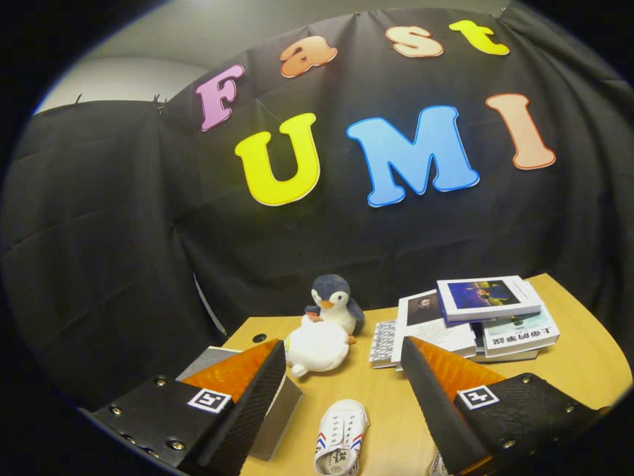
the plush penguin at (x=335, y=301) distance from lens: 591 millimeters
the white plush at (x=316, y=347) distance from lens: 507 millimeters
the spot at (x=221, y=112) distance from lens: 845 millimeters
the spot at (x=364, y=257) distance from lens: 780 millimeters
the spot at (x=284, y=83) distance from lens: 709 millimeters
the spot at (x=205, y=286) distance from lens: 1126 millimeters
